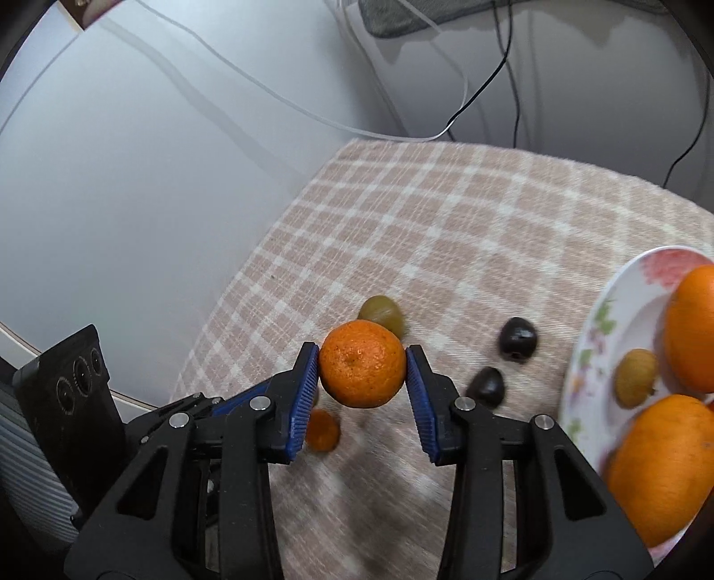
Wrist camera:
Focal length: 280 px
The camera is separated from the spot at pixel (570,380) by nine centimetres.
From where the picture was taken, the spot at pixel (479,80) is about twenty-eight centimetres away.
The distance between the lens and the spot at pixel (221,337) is twenty-seven centimetres.
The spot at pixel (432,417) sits eight centimetres from the camera.
